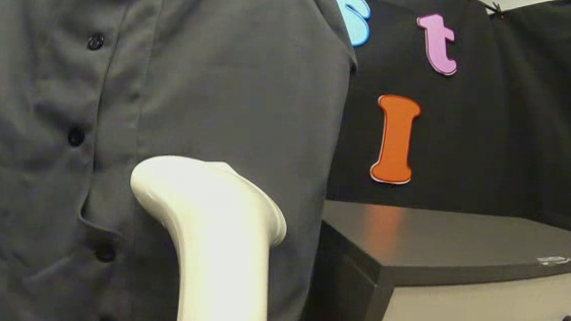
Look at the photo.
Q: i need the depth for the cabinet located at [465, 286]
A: 0.256 m
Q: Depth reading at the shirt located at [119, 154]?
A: 0.244 m
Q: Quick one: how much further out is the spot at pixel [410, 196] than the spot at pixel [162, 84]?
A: 0.832 m
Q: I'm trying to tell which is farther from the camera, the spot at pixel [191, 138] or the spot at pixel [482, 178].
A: The spot at pixel [482, 178]
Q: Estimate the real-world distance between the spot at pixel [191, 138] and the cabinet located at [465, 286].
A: 0.288 m
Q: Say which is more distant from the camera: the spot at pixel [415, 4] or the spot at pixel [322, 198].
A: The spot at pixel [415, 4]
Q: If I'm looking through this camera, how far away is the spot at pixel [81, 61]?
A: 0.244 m
